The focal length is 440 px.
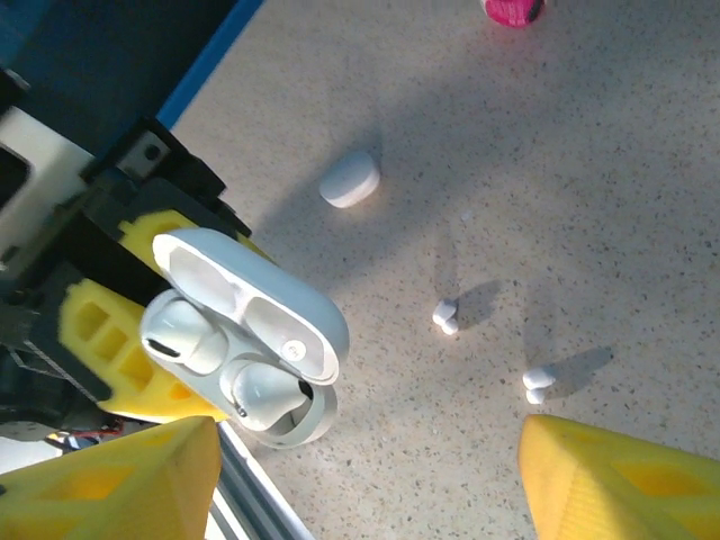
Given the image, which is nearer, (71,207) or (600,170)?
(71,207)

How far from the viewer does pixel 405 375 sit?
35.2cm

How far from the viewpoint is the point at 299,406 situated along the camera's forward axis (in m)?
0.120

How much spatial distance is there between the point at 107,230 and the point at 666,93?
384 millimetres

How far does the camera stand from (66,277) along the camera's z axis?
13.9cm

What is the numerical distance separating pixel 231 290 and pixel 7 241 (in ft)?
0.290

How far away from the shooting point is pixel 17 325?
13.9 centimetres

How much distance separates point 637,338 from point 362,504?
230 mm

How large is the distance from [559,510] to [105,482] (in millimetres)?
77

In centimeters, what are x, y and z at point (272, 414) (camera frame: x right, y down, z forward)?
(-2.3, 3.7, 11.6)

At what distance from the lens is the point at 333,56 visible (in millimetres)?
513

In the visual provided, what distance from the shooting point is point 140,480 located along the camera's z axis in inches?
2.55

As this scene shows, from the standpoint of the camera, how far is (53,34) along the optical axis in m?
0.541

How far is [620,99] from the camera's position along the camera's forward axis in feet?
1.125

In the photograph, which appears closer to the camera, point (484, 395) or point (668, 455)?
point (668, 455)

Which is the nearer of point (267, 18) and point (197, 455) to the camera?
point (197, 455)

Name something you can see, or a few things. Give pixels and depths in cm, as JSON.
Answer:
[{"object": "case", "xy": [242, 349], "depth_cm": 11.7}]

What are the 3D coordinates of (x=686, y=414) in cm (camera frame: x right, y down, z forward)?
(19.7, 8.5, 26.4)
